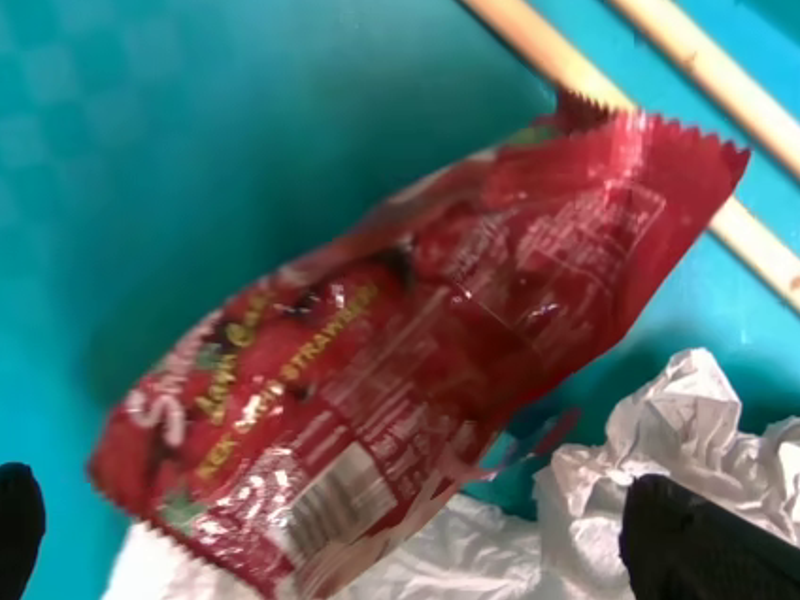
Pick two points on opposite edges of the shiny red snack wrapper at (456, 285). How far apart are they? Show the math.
True span ≈ 11.0 cm
Edges: (183, 544), (638, 114)
Apparent span = √((638 − 183)² + (544 − 114)²) = 626 px
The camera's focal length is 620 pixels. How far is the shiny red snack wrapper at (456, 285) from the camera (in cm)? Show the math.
Distance from the camera = focal length × true span ÷ apparent span = 620 × 11.0 ÷ 626 = 10.9 cm
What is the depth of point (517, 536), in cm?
15.1
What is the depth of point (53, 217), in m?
0.15
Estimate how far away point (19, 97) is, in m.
0.14
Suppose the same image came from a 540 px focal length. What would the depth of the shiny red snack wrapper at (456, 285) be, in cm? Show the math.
Distance from the camera = focal length × true span ÷ apparent span = 540 × 11.0 ÷ 626 = 9.5 cm
